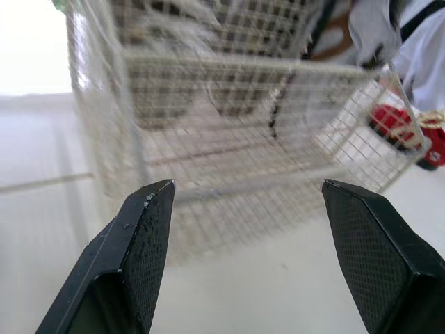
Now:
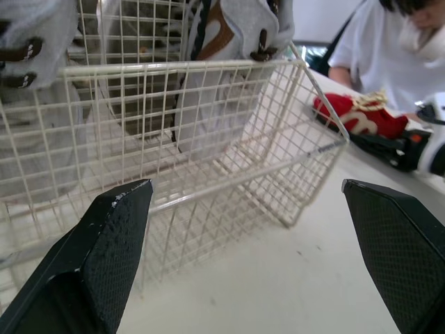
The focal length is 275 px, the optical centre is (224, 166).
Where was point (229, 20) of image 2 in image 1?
[352, 31]
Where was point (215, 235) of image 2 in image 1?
[285, 213]
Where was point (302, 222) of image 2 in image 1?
hidden
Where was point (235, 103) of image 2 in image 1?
[332, 102]
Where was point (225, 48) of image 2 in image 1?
[341, 55]
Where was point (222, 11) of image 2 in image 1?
[349, 22]
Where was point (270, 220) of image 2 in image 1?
hidden
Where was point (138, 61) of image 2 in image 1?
[250, 52]
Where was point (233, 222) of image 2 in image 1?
[299, 205]
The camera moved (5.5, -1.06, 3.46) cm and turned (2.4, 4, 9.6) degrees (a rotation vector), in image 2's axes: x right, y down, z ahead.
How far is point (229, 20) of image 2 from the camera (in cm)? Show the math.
Same point in image 1: (352, 31)
Lens distortion: small
Corrected for the turn = (352, 31) rotated by (-2.4, -4, -9.6) degrees = (305, 31)
Shift in x = 305 - 229 = 76 px
Pixels from centre = 305 - 224 = 81 px
Depth = (focal length * move right - pixels from centre * move ahead) / shift = (275 * 5.5 - 81 * 3.46) / 76 = (1512.5 - 280.26) / 76 = 1232.24 / 76 = 16.2 cm
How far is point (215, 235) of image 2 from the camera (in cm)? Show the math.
Same point in image 1: (285, 213)
Lens distortion: small
Corrected for the turn = (285, 213) rotated by (-2.4, -4, -9.6) degrees = (273, 215)
Shift in x = 273 - 215 = 58 px
Pixels from centre = 273 - 224 = 49 px
Depth = (focal length * move right - pixels from centre * move ahead) / shift = (275 * 5.5 - 49 * 3.46) / 58 = (1512.5 - 169.54) / 58 = 1342.96 / 58 = 23.2 cm
